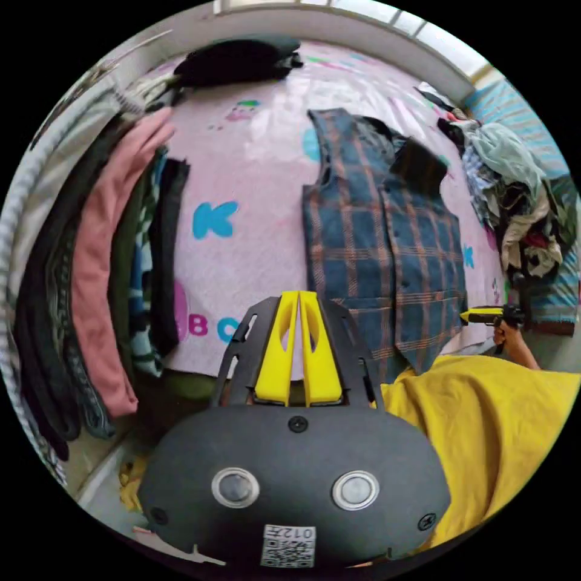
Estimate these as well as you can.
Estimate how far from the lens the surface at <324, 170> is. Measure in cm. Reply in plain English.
The surface at <324, 170> is at a depth of 30.0 cm.
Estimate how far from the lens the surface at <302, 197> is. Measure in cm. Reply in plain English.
The surface at <302, 197> is at a depth of 27.9 cm.
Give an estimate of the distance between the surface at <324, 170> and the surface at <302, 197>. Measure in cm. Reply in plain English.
Measured point to point, the surface at <324, 170> and the surface at <302, 197> are 10.2 cm apart.
